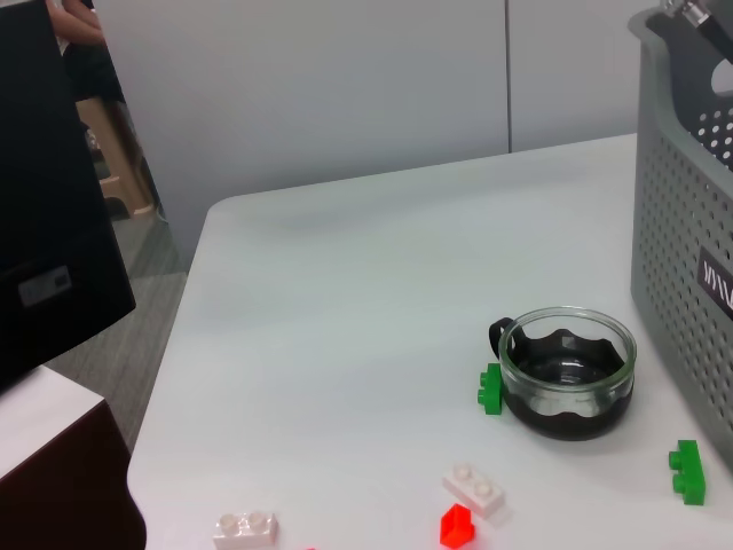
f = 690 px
Tell me how far into the scene pixel (577, 249) sits, measured from the camera.
0.559 m.
Is pixel (387, 142) out past 1 m from the camera?
no
the depth at pixel (531, 460)?
Approximately 0.393 m.
